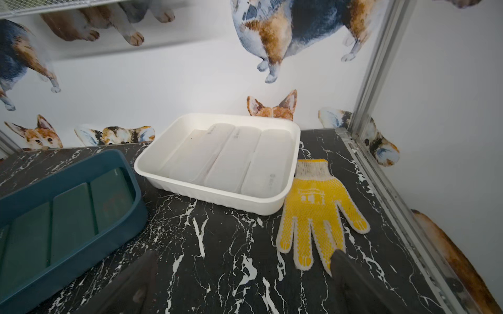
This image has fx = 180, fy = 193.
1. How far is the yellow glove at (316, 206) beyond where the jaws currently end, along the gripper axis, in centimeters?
~20.8 centimeters
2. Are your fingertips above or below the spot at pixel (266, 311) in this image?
above
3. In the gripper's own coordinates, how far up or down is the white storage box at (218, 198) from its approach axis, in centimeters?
down by 12.7 centimeters
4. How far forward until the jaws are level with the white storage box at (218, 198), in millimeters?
~207 millimeters
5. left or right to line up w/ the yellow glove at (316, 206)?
right
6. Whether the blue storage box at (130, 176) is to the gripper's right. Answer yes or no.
no
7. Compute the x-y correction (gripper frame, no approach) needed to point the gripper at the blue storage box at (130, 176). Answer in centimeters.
left by 23.8 centimeters, then down by 10.7 centimeters
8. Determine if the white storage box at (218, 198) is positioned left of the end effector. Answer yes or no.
yes
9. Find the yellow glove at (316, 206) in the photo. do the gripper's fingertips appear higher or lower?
lower
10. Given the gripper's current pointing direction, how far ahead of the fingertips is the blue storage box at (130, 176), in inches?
~9.7 inches
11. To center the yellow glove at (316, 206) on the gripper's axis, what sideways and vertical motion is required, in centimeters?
right by 13.9 centimeters, then down by 14.4 centimeters
